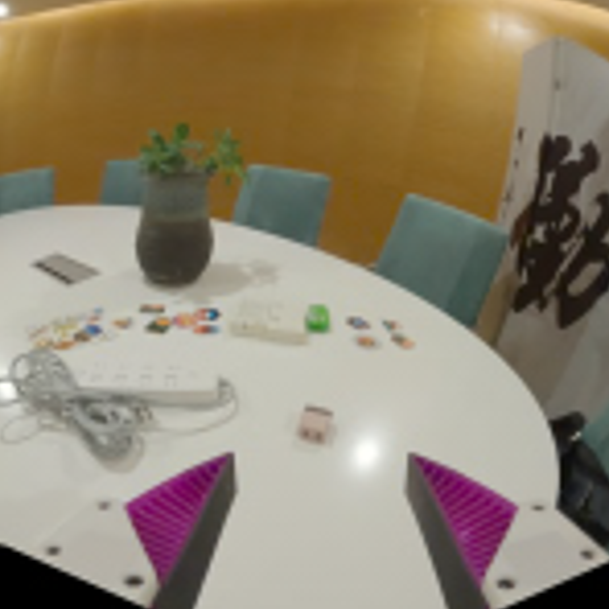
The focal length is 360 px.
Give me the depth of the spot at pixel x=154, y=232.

Its depth is about 77.0 centimetres.

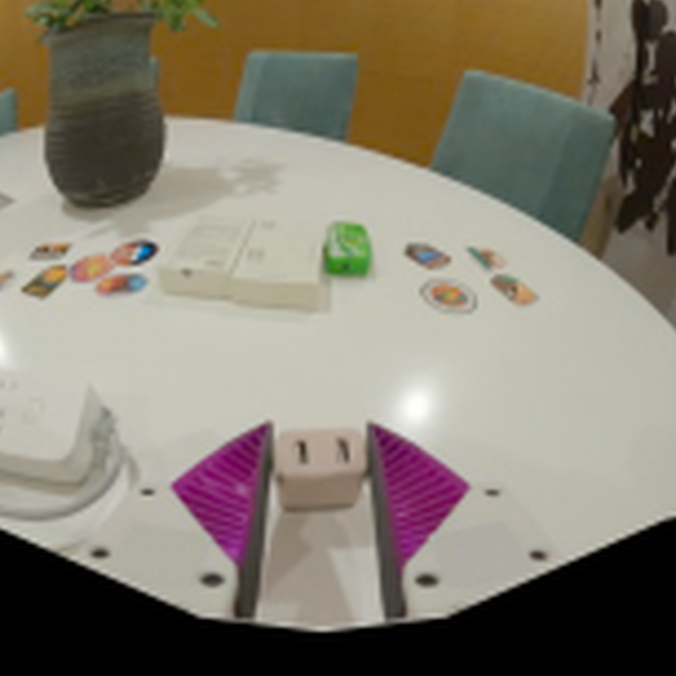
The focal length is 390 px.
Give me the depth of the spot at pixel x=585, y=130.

Its depth is about 68.1 centimetres.

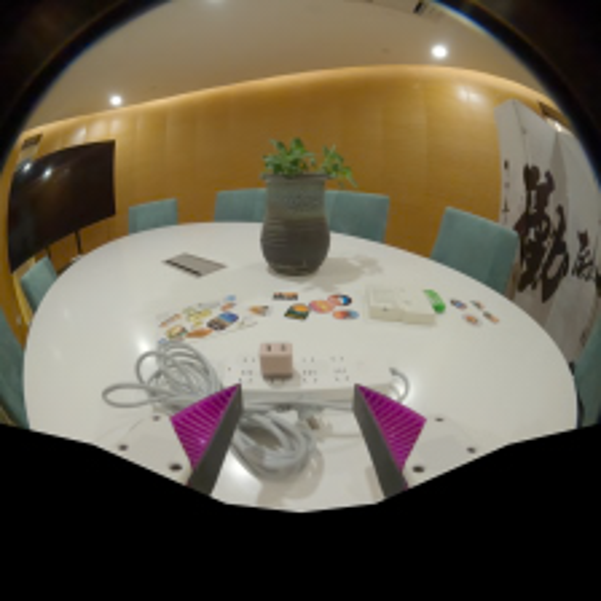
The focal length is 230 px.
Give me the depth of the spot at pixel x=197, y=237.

Its depth is about 112.3 centimetres.

